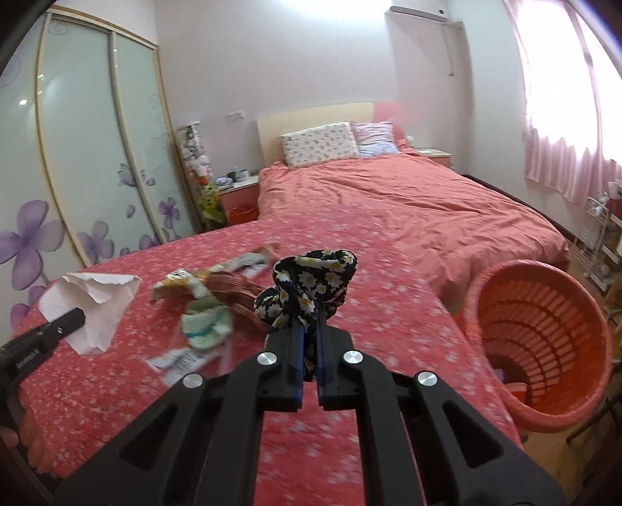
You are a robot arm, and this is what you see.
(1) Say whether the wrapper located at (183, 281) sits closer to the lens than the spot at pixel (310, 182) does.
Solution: yes
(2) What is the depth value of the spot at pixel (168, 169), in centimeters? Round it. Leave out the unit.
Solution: 190
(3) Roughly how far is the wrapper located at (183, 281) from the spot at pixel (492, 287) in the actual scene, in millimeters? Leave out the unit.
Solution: 454
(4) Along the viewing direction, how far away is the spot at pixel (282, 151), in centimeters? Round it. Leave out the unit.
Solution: 217
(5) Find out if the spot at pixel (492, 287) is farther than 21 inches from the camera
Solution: no
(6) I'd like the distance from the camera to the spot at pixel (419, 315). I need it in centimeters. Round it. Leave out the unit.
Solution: 24
